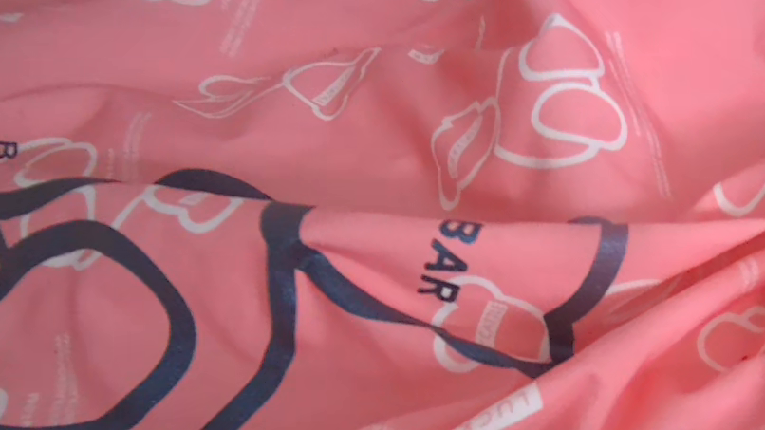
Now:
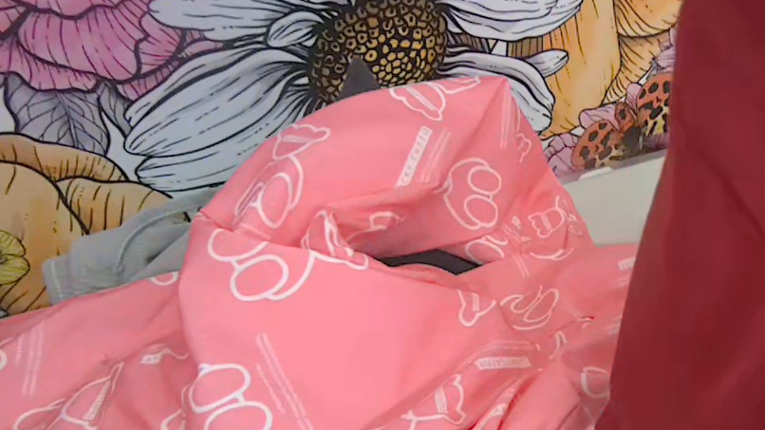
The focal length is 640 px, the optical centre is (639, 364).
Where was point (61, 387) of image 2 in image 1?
[272, 62]
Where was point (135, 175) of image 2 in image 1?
out of view
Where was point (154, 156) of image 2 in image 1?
out of view
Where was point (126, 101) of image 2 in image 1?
out of view
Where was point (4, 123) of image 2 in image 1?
out of view
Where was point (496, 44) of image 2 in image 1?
out of view
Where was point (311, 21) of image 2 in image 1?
out of view
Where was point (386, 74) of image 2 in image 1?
out of view
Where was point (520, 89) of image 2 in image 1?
out of view
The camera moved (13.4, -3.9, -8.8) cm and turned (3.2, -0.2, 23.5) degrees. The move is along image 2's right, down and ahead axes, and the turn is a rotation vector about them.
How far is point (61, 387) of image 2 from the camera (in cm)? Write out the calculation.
In image 1: (272, 62)
Lens distortion: small, but non-square pixels can throw off triangulation
Depth ≈ 32.7 cm
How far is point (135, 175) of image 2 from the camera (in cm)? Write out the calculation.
In image 1: out of view, so can't triangulate
Depth ≈ 43.2 cm
